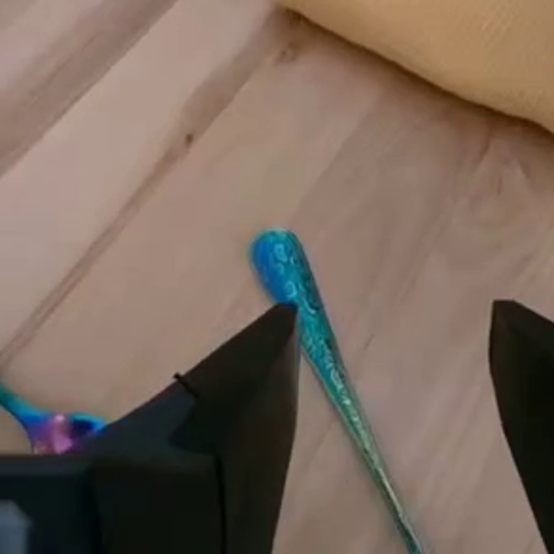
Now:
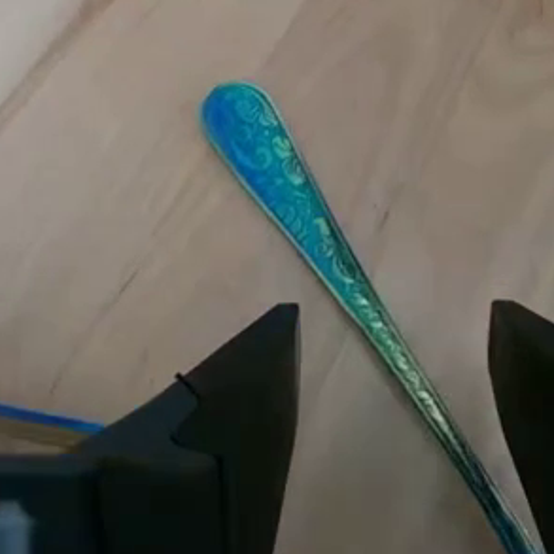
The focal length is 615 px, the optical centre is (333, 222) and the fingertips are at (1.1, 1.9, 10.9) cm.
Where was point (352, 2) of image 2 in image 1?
[363, 168]
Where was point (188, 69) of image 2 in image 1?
[241, 216]
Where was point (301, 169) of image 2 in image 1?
[316, 300]
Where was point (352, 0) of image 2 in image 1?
[364, 166]
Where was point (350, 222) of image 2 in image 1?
[345, 343]
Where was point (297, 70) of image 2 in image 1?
[317, 222]
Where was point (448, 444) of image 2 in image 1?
[390, 505]
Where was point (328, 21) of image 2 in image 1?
[344, 183]
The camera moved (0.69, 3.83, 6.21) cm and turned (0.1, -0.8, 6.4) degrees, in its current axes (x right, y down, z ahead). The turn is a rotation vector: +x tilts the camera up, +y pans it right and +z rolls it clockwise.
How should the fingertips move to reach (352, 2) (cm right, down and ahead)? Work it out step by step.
Same point in image 1: (363, 168)
Lens distortion: small
Without the rotation = (363, 168) rotated by (-0.1, 0.8, -6.4) degrees = (365, 166)
Parallax in y = 166 - 2 = 164 px
Pixels from centre = 166 - 222 = -56 px
Depth = (focal length * move down - pixels from centre * move ahead) / parallax = (615 * 3.83 - (-56) * 6.21) / 164 = (2355.45 - (-347.76)) / 164 = 2703.21 / 164 = 16.5 cm
Right of the camera = (x - centre x) * depth / focal length = (352 - 333) * 16.5 / 615 = 0.5 cm
Down from the camera = (y - centre y) * depth / focal length = (2 - 222) * 16.5 / 615 = -5.9 cm
Offset = (right, down, depth) - fingertips = (0.5, -5.9, 16.5) - (1.1, 1.9, 10.9) = (-0.6, -7.8, 5.6) cm
Between the fingers? no
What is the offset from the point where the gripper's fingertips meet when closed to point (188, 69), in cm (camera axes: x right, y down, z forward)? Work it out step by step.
Same point in image 1: (241, 216)
Lens distortion: small
Without the rotation = (241, 216) rotated by (-0.1, 0.8, -6.4) degrees = (250, 227)
Parallax in y = 227 - 69 = 158 px
Pixels from centre = 227 - 222 = 5 px
Depth = (focal length * move down - pixels from centre * move ahead) / parallax = (615 * 3.83 - 5 * 6.21) / 158 = (2355.45 - 31.05) / 158 = 2324.4 / 158 = 14.7 cm
Right of the camera = (x - centre x) * depth / focal length = (188 - 333) * 14.7 / 615 = -3.5 cm
Down from the camera = (y - centre y) * depth / focal length = (69 - 222) * 14.7 / 615 = -3.7 cm
Offset = (right, down, depth) - fingertips = (-3.5, -3.7, 14.7) - (1.1, 1.9, 10.9) = (-4.6, -5.6, 3.8) cm
Between the fingers? no
